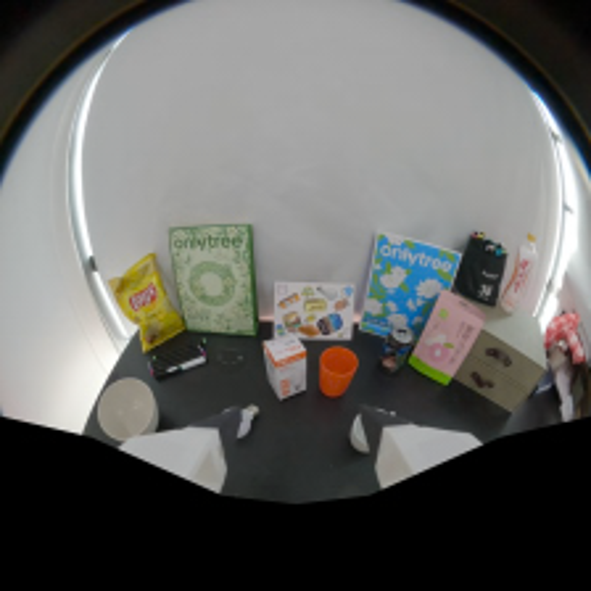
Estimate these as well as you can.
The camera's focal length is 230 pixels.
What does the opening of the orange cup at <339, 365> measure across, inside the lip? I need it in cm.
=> 6.5
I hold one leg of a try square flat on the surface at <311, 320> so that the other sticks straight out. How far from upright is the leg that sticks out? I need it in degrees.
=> 65
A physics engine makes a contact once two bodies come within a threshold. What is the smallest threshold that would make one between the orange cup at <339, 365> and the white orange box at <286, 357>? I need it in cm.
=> 2.6
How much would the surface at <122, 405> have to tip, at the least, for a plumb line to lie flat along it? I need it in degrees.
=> 55
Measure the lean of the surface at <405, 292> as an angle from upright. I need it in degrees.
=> 2
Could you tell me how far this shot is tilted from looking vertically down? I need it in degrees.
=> 57
